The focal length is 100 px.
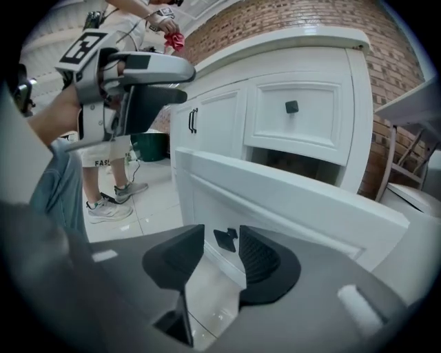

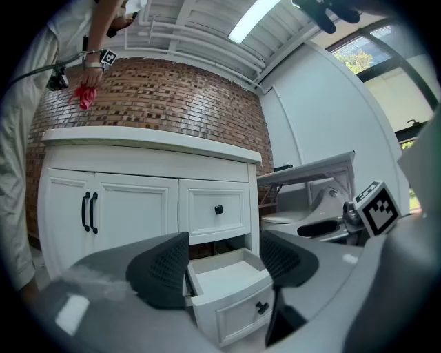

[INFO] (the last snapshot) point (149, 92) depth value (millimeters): 723
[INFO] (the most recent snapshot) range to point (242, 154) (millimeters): 415
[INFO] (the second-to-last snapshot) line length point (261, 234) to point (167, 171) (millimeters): 1301
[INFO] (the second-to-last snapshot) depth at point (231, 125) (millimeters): 344
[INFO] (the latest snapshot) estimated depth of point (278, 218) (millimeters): 633
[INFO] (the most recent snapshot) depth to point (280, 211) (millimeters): 1055
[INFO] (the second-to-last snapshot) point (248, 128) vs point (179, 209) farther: point (179, 209)
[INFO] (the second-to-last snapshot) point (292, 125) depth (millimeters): 216
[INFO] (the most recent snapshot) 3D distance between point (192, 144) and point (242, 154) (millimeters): 201
